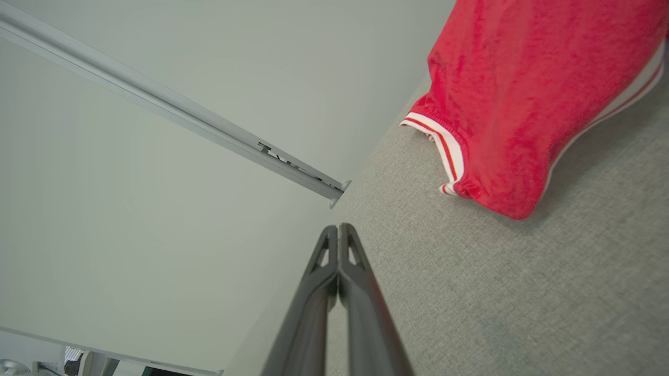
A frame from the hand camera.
**Question:** Camera distance of the surface at (507,281), in cm?
**Answer:** 15.0 cm

**Question:** How much greater is the camera distance to the surface at (470,209) than to the surface at (470,310), in cm?
**Answer:** 3.7 cm

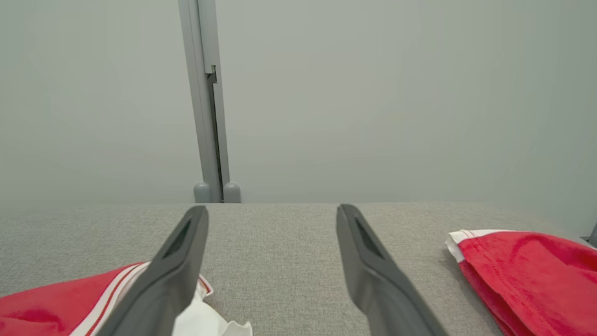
**Question:** Camera distance of the surface at (570,263), in cm?
**Answer:** 28.0 cm

**Question:** How much greater is the camera distance to the surface at (268,105) than to the surface at (145,227), in cm?
**Answer:** 29.1 cm

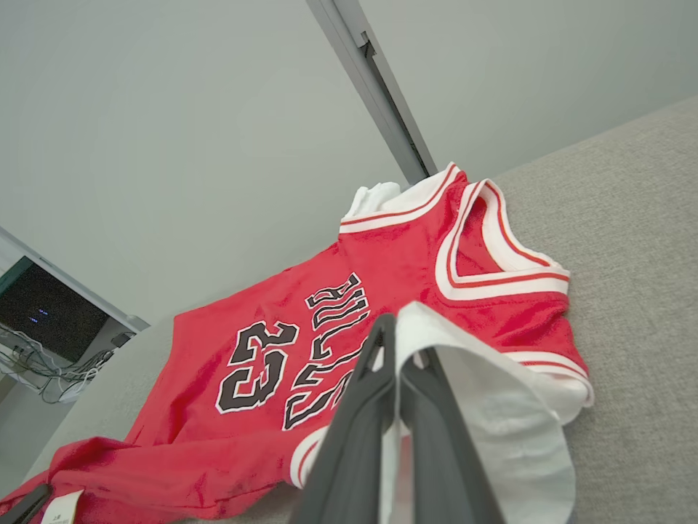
**Question:** Camera distance of the surface at (478,282), in cm?
**Answer:** 23.2 cm

**Question:** How much greater is the camera distance to the surface at (566,41) than to the surface at (47,491), in cm?
**Answer:** 23.6 cm

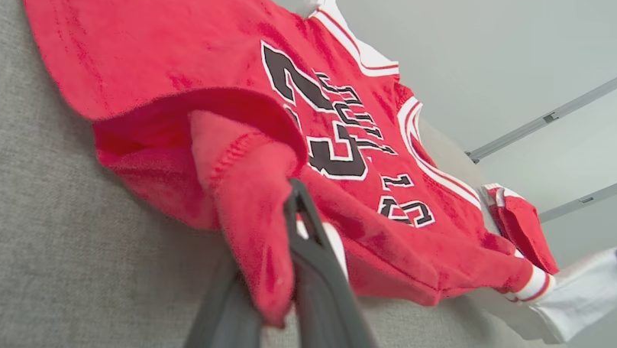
**Question:** Camera distance of the surface at (402,340), in cm?
**Answer:** 23.3 cm

**Question:** How much greater is the camera distance to the surface at (180,63) than to the surface at (104,217), in cm?
**Answer:** 4.9 cm

